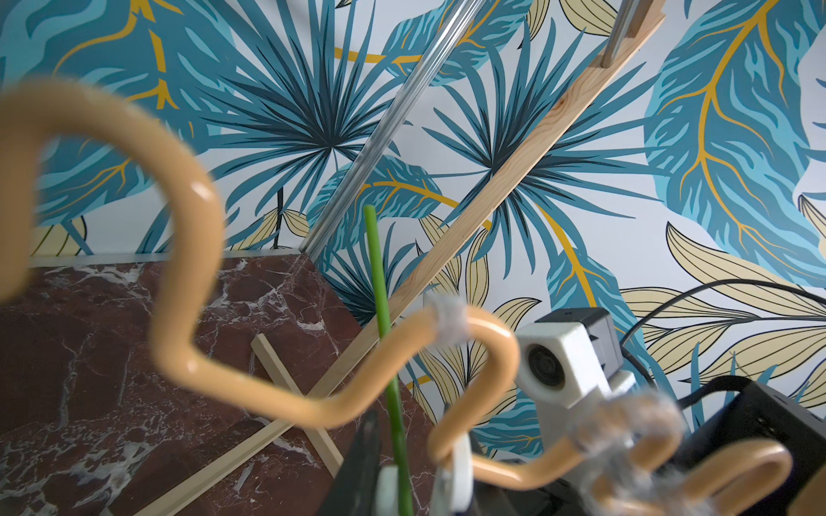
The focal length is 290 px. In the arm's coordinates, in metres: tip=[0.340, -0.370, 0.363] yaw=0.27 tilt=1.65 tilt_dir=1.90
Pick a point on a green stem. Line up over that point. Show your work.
Green stem: at (397, 427)
Going straight down, the gripper lands: below the image
Offset right in the image ≈ -0.003 m
Offset up in the image ≈ -0.002 m
Image right, in the arm's axes = (cos(yaw), sin(yaw)) = (cos(0.27), sin(0.27)) = (0.964, 0.267)
Image up, in the arm's axes = (-sin(yaw), cos(yaw)) = (-0.267, 0.964)
Move = offset right · image right + offset up · image up = -0.003 · (0.964, 0.267) + (-0.002) · (-0.267, 0.964) = (-0.002, -0.003) m
Goal = tip + move = (0.340, -0.370) + (-0.002, -0.003) = (0.338, -0.373) m
Length of the move = √((-0.002)² + (-0.003)²) = 0.004 m
Already lined up (within 0.02 m)? 0.004 < 0.02, so yes
